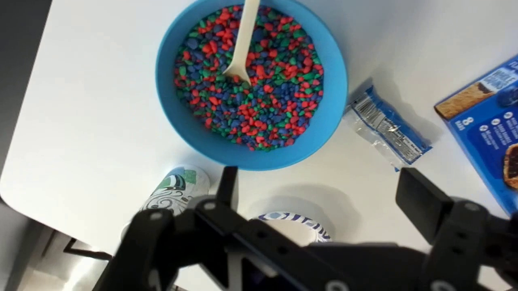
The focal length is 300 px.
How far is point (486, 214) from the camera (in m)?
0.112
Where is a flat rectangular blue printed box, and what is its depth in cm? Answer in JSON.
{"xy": [481, 133], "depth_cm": 30.0}
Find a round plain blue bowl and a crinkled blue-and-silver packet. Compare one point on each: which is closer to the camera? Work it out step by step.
Round plain blue bowl: pixel (334, 89), depth ≈ 27.9 cm
Crinkled blue-and-silver packet: pixel (388, 125), depth ≈ 32.8 cm
Depths: 27.9 < 32.8
Answer: round plain blue bowl
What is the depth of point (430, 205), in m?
0.130
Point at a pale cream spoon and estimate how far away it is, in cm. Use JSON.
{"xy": [245, 39], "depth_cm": 25.1}
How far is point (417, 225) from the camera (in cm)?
14.2
